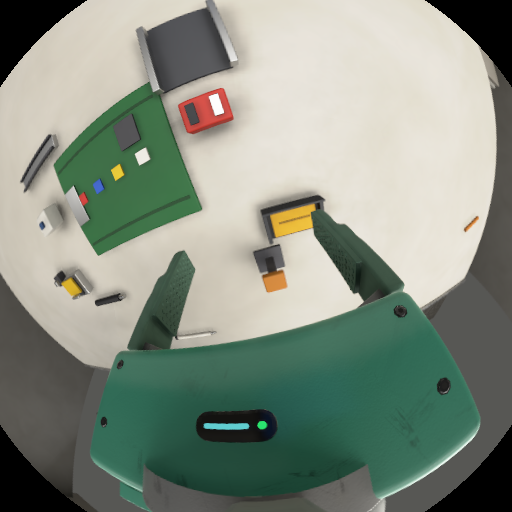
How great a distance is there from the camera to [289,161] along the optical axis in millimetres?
256

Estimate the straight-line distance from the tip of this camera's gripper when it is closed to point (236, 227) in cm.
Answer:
17.4

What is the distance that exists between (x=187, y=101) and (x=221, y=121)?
0.053 metres

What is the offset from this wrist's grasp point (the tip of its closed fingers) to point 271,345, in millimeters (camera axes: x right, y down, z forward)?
(10, 34, -102)

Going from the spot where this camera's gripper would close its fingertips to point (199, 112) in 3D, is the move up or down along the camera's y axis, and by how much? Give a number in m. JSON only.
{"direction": "up", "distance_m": 0.165}

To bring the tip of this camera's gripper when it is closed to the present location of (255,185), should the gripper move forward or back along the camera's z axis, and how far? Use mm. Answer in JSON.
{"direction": "forward", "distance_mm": 129}

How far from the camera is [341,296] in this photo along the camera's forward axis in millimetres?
440

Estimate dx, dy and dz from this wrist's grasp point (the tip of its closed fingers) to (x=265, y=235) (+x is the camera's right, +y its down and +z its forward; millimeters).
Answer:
(23, -25, 180)

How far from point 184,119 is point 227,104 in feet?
0.184

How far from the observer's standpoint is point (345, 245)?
0.089 meters

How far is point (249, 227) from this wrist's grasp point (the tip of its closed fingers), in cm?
17.4

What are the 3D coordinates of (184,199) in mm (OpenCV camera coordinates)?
(-113, -89, 268)

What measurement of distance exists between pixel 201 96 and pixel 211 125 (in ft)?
0.141

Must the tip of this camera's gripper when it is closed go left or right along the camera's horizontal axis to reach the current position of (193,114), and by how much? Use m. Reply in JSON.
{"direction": "left", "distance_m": 0.070}

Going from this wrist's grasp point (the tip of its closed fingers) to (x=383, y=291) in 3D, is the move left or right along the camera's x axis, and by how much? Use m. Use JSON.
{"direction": "right", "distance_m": 0.056}

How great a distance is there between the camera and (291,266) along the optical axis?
1.212 feet

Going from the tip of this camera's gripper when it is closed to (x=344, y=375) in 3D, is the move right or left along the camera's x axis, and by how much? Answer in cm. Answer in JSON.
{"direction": "right", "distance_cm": 2.5}

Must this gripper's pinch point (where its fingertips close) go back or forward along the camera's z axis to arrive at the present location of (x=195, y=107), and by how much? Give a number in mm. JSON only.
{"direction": "forward", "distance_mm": 21}

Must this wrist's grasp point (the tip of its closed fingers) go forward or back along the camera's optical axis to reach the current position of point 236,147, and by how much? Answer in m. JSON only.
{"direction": "forward", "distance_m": 0.094}

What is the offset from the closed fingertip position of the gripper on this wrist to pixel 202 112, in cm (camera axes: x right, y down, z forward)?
(-6.0, -16.4, 2.6)
